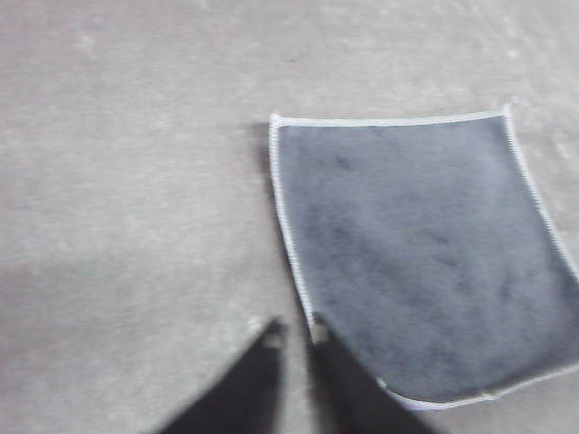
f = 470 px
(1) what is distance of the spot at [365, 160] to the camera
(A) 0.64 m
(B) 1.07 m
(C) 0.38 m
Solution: (C) 0.38 m
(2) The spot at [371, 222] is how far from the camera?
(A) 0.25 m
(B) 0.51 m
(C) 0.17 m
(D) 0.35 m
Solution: (D) 0.35 m
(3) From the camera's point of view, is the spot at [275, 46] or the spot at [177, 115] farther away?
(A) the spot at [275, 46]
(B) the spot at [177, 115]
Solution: (A) the spot at [275, 46]
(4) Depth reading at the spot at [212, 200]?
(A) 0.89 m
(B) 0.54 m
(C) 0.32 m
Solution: (C) 0.32 m
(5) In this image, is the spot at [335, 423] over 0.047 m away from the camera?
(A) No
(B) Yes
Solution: (B) Yes
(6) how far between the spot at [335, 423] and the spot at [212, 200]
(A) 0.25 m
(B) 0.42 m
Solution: (A) 0.25 m
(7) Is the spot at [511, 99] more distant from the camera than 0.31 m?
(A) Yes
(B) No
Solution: (A) Yes
